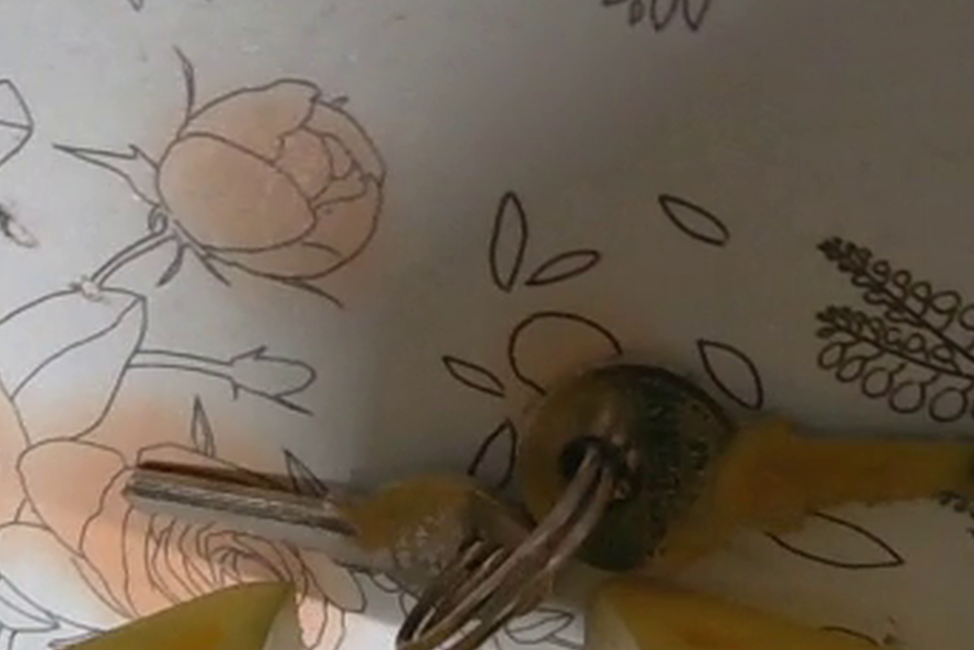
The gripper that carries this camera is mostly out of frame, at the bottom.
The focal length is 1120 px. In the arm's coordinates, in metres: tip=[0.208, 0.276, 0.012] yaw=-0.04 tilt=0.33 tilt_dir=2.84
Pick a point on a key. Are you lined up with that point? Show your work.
Key: pixel (699, 477)
Spot straight below the gripper: (452, 628)
Offset right in the image ≈ 0.019 m
Offset up in the image ≈ 0.017 m
Image right, in the arm's axes = (cos(yaw), sin(yaw)) = (cos(-0.04), sin(-0.04)) = (0.999, -0.040)
Image up, in the arm's axes = (-sin(yaw), cos(yaw)) = (0.040, 0.999)
Move = offset right · image right + offset up · image up = 0.019 · (0.999, -0.040) + 0.017 · (0.040, 0.999) = (0.020, 0.016) m
Target = tip + move = (0.208, 0.276) + (0.020, 0.016) = (0.228, 0.292) m
Length of the move = √(0.020² + 0.016²) = 0.026 m
Lined up (within 0.02 m)? 0.026 ≥ 0.02, so no
